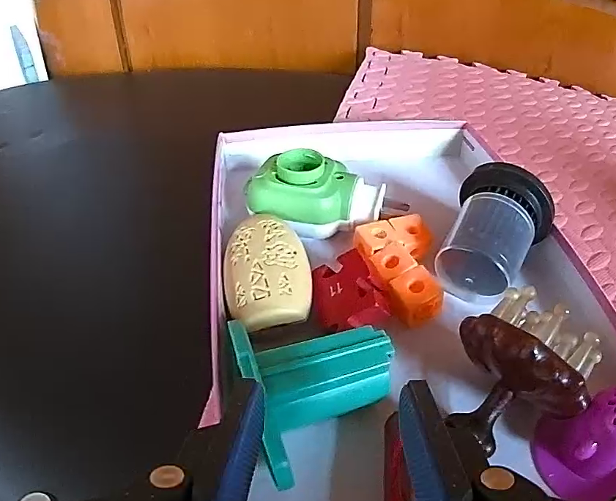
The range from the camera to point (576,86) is 19.5 in.
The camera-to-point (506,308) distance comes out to 6.5 in.
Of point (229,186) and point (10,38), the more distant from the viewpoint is point (10,38).
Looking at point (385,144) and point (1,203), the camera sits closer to point (385,144).
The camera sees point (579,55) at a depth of 18.5 in.
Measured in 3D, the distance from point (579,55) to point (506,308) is 19.6 in.
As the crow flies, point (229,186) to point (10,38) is 46.0 in.
